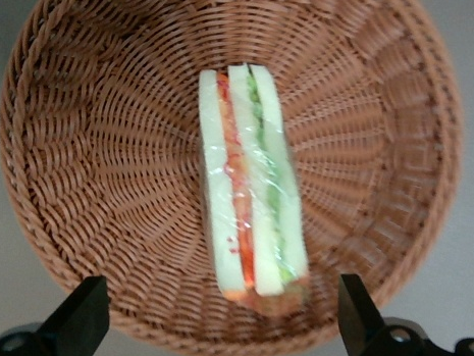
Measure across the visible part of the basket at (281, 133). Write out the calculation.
Real span ≈ 28.7 cm
Opposite edges: (0, 133), (461, 133)
Apparent span = 461 − 0 = 461 px
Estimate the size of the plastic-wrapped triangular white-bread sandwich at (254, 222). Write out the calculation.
Real span ≈ 14.9 cm
Opposite edges: (235, 65), (265, 314)
Apparent span = √((265 − 235)² + (314 − 65)²) = 251 px
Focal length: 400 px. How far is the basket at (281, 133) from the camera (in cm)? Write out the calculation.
Depth = focal length × real span ÷ apparent span = 400 × 28.7 ÷ 461 = 24.9 cm
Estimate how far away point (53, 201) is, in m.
0.268
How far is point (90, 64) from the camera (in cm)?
26.9
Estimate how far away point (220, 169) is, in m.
0.216
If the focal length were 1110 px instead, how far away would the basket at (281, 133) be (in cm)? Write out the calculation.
Depth = focal length × real span ÷ apparent span = 1110 × 28.7 ÷ 461 = 69.1 cm
